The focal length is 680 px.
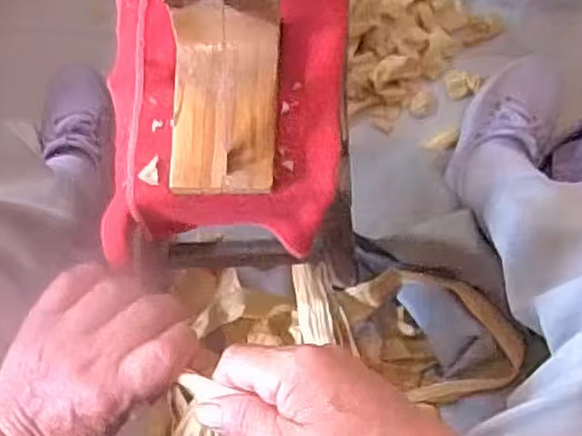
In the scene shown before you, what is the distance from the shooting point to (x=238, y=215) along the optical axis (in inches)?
17.23

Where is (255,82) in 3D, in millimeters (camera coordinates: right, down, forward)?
(-23, -79, 415)

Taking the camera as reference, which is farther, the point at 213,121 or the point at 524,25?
the point at 524,25

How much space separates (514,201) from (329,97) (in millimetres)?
320

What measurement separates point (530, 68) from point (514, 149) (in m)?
0.134

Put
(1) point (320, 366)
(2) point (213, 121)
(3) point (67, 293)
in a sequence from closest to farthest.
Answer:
1. (1) point (320, 366)
2. (3) point (67, 293)
3. (2) point (213, 121)

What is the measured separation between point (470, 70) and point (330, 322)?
37.3 centimetres

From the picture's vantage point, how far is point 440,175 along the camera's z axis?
81.5cm

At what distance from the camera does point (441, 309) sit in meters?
0.784

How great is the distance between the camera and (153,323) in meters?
0.347

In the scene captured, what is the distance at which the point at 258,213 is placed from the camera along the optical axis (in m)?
0.440

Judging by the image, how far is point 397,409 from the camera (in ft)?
0.967

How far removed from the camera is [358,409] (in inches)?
11.20

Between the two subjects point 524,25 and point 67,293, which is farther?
point 524,25

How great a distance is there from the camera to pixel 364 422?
0.922 ft

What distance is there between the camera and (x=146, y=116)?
16.69 inches

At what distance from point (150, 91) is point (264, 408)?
0.218 meters

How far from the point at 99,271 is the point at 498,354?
51.3cm

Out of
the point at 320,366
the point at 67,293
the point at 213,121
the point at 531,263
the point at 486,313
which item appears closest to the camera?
the point at 320,366

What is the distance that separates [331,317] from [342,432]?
0.496 m

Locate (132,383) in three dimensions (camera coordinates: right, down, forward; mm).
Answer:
(-80, 84, 332)

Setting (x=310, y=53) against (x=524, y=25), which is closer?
(x=310, y=53)

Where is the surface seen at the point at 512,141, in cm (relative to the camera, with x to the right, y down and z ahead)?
(22.9, -7.7, 78.0)
